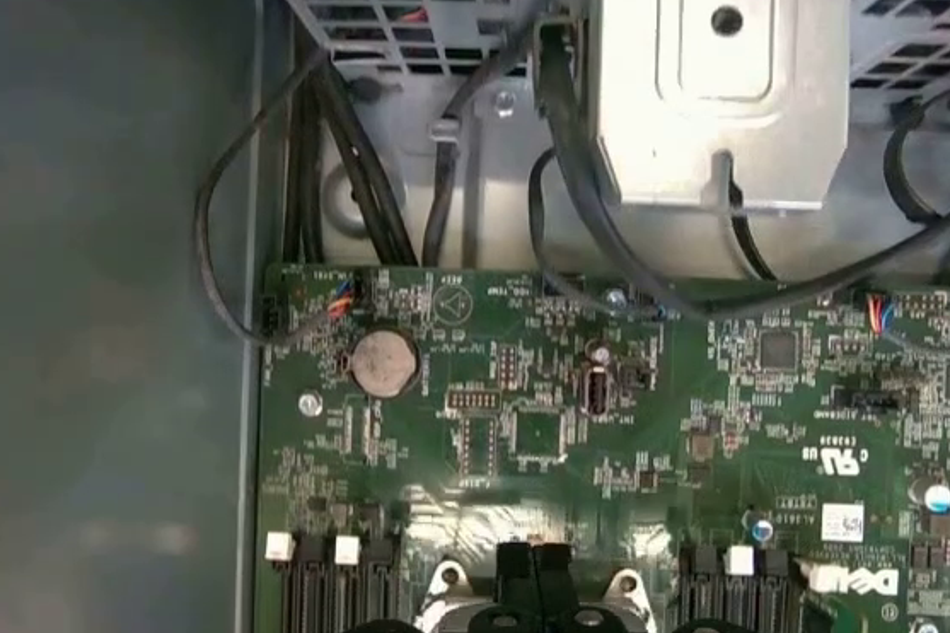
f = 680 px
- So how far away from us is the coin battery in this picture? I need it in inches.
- 8.2 inches
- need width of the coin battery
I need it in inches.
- 0.8 inches
